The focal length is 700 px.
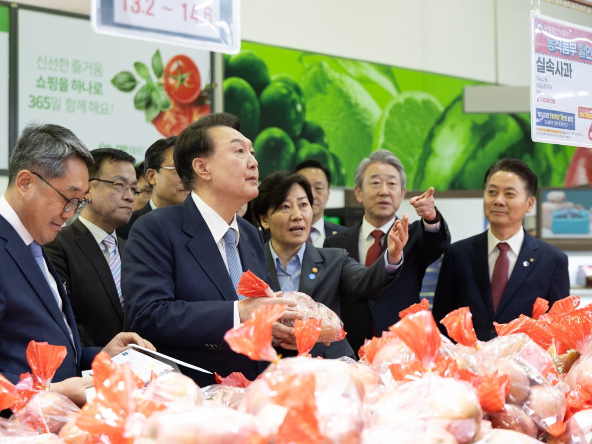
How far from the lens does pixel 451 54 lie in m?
7.67

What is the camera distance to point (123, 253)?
2279mm

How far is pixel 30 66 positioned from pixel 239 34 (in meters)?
3.21

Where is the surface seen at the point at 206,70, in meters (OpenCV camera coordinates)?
(-0.76, -1.29, 5.99)

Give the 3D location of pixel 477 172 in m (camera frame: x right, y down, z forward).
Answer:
(2.02, -0.55, 7.81)

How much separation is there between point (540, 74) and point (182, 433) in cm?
246

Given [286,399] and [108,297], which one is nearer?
[286,399]

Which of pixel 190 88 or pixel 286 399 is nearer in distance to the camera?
pixel 286 399

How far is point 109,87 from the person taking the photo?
18.1 feet

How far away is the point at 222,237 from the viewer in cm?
239

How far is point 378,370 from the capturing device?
1451mm

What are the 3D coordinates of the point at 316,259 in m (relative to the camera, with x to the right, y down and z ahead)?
(0.09, 0.17, 3.10)

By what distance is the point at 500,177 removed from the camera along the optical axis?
3565mm

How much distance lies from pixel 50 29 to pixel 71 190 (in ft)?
12.0

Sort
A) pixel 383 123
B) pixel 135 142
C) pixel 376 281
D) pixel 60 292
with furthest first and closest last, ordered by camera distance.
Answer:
pixel 383 123 > pixel 135 142 > pixel 376 281 > pixel 60 292

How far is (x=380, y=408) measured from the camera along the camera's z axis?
1.20 meters

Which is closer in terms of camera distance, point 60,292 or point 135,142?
point 60,292

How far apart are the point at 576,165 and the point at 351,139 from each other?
3.08 meters

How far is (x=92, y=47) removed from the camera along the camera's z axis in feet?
18.0

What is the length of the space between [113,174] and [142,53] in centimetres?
252

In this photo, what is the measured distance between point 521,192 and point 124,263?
211 cm

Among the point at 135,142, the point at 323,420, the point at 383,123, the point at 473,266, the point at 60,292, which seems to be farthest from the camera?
the point at 383,123

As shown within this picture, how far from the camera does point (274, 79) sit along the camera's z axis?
6384 mm
